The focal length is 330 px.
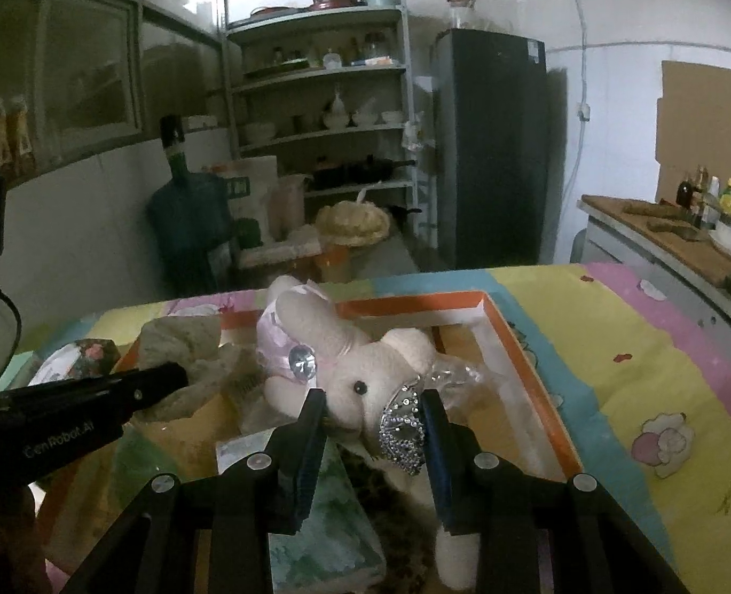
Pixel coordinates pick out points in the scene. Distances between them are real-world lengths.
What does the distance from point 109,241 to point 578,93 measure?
219.4cm

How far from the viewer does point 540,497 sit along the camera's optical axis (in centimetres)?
6.1

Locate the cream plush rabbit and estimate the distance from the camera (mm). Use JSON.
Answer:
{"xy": [361, 375], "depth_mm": 111}

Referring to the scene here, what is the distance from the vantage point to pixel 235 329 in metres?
0.258

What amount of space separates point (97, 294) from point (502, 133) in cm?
186.6

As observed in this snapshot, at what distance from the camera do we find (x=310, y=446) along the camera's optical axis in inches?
3.31

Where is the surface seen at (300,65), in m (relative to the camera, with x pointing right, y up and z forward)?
(-0.361, 1.266, 1.447)

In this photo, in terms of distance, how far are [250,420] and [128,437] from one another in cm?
13.2

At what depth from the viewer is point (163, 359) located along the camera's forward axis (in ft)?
0.522

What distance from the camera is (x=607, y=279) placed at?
0.314m

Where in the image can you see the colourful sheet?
(677, 375)

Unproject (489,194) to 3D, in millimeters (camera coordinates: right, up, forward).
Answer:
(692, 584, 1693)

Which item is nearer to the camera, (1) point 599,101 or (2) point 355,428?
(2) point 355,428

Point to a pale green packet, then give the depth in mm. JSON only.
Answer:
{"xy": [329, 534], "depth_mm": 90}

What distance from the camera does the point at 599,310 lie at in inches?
10.32

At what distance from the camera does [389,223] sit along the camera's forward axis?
1182 mm

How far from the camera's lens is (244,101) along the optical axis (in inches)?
65.34

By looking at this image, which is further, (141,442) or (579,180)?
(579,180)

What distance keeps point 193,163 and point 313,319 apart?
1.367m

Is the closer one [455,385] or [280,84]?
[455,385]
